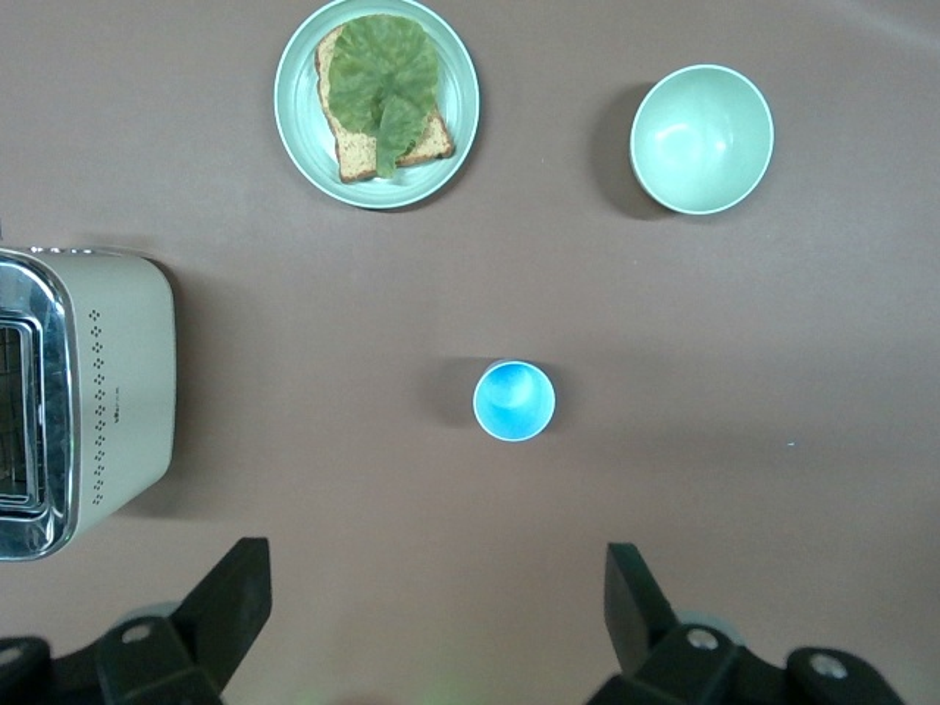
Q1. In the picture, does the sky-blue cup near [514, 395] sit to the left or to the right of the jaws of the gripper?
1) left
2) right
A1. 2) right

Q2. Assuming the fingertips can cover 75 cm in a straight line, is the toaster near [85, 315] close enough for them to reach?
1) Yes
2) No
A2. 1) Yes

